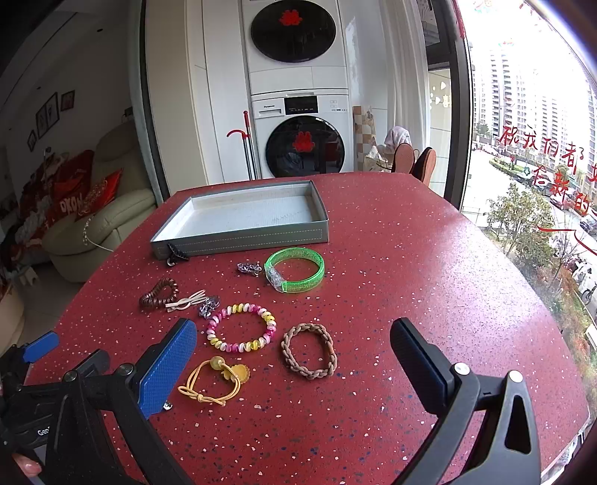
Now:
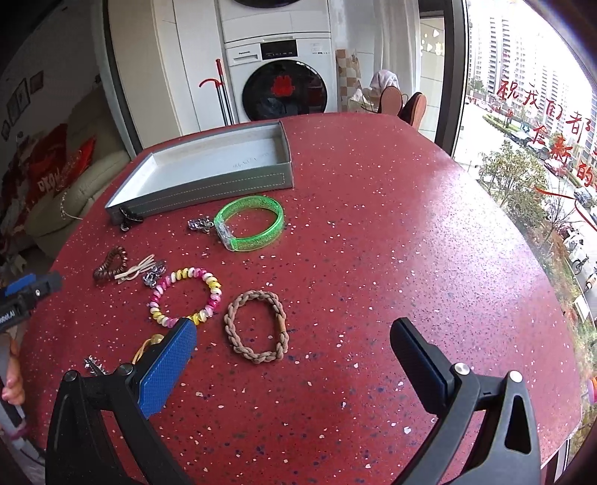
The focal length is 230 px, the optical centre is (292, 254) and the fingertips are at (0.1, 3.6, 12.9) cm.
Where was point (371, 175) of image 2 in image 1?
[392, 232]
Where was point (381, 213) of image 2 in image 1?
[402, 264]
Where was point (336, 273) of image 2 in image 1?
[369, 311]
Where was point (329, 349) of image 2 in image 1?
[368, 367]
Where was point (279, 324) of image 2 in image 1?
[329, 348]
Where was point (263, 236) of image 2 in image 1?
[309, 281]
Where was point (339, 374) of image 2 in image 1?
[377, 385]
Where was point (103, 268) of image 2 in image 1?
[150, 296]
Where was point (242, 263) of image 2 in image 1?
[291, 302]
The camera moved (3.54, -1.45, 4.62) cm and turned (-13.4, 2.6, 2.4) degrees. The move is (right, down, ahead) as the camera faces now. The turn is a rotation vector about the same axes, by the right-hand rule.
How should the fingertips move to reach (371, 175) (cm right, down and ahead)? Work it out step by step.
In image 1: (392, 232)
Lens distortion: too large to triangulate
Estimated depth ≈ 29.7 cm
Right of the camera ≈ 11.1 cm
Down from the camera ≈ -11.1 cm
Offset = (right, down, depth) − fingertips = (11.1, -11.1, 29.7) − (0.1, 3.6, 12.9) = (11.0, -14.7, 16.8) cm
If I closed now, would that point be between the fingertips? no
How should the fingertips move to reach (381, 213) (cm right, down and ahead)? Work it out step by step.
In image 1: (402, 264)
Lens distortion: too large to triangulate
Estimated depth ≈ 24.1 cm
Right of the camera ≈ 10.0 cm
Down from the camera ≈ -4.6 cm
Offset = (right, down, depth) − fingertips = (10.0, -4.6, 24.1) − (0.1, 3.6, 12.9) = (9.9, -8.2, 11.2) cm
If I closed now, would that point be between the fingertips? no
